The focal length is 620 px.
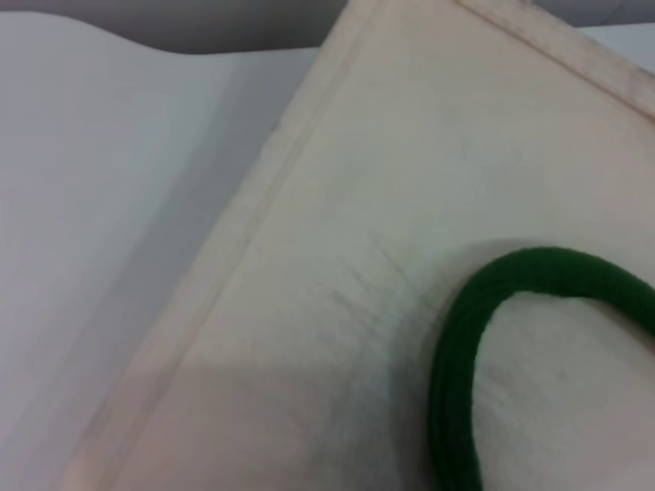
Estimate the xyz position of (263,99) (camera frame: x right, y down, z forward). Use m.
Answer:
(-0.024, -0.062, 0.258)

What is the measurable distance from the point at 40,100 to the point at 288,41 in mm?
118

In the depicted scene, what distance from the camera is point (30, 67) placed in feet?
0.790

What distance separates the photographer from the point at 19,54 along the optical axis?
9.53 inches

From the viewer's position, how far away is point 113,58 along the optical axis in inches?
9.62

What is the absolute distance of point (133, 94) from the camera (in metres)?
0.242

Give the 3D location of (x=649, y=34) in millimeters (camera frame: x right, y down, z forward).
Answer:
(175, -114, 335)

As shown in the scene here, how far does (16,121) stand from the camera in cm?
23.1

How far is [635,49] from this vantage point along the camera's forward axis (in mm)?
327

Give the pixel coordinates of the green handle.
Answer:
(459,343)

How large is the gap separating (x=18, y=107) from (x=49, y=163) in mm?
26

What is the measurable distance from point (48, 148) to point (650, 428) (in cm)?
23.6

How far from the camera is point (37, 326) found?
0.673ft

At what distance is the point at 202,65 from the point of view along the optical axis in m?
0.254
